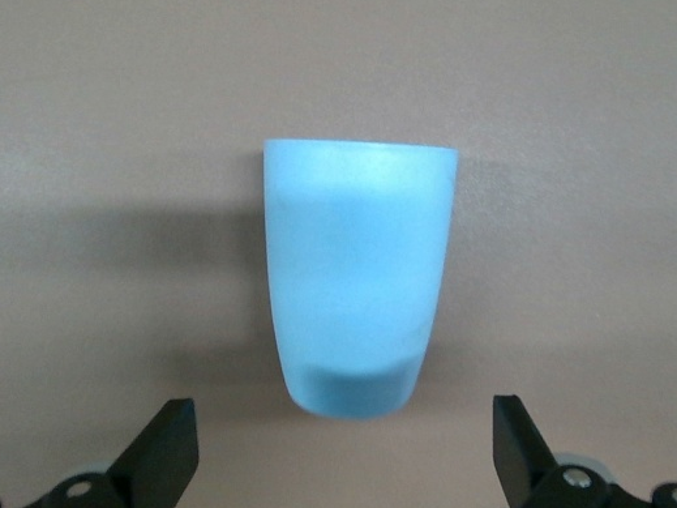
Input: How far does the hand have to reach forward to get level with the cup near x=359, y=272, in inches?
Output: ~0.8 inches
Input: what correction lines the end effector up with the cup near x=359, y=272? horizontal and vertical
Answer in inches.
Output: Right: 0.2 inches and up: 1.6 inches
